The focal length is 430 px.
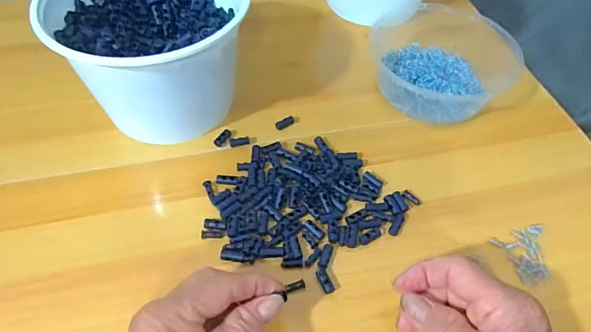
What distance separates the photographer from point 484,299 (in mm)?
248

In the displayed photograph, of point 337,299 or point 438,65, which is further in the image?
point 438,65

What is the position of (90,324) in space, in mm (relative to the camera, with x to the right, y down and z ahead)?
(-144, 111, 299)

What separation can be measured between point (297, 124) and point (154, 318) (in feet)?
0.74

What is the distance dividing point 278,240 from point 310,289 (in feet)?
0.15

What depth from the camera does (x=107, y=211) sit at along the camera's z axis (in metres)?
0.37

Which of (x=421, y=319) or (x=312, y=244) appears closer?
(x=421, y=319)

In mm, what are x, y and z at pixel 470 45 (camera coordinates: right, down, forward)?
(198, -136, 484)

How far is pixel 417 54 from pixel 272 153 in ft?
0.65

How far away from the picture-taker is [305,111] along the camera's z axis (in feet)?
1.37

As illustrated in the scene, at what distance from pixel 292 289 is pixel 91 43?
24.3cm

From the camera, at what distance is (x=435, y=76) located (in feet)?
1.42

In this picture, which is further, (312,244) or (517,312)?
(312,244)

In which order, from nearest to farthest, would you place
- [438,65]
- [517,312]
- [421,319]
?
[517,312] → [421,319] → [438,65]

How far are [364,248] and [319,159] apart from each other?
0.09 meters

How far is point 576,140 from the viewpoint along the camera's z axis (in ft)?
1.30

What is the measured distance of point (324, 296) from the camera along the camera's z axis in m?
0.31

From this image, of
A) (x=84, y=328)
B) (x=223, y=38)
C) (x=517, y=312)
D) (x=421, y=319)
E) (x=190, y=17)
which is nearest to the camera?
(x=517, y=312)

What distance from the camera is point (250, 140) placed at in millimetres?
392

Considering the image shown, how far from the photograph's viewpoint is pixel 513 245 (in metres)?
0.34

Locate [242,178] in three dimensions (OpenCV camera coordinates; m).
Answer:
(-0.045, 0.011, 0.363)

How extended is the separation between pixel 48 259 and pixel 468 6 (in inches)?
20.81

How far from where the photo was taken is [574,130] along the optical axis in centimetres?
40.7
